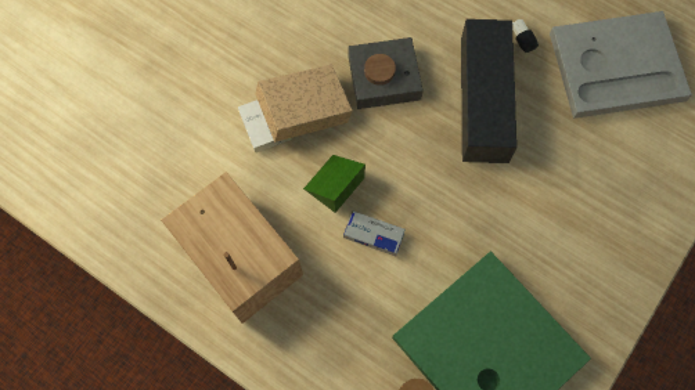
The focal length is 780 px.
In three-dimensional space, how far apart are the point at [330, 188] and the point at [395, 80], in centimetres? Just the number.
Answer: 12.9
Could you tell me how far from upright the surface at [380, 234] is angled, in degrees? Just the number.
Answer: 90
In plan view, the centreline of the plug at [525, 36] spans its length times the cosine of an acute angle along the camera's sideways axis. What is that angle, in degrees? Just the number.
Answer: 67
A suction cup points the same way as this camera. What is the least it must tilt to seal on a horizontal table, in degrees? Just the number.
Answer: 19
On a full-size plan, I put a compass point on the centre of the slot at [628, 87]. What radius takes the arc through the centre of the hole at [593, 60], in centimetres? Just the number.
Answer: 4.2
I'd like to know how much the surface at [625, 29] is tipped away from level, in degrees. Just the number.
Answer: 0
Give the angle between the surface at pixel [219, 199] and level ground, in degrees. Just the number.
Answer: 0
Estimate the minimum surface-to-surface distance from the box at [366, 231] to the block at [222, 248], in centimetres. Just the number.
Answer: 5.1
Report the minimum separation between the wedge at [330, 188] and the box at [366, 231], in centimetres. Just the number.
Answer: 1.4
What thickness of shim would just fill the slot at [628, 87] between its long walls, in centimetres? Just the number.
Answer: 2.3
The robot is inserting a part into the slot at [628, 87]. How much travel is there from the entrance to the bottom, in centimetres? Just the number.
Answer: 0.6
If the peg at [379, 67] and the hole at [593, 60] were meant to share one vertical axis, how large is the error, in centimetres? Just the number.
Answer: 21.5
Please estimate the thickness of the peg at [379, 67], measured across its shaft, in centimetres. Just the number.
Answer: 3.0
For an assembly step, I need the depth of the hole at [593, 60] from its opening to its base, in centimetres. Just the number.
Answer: 0.5
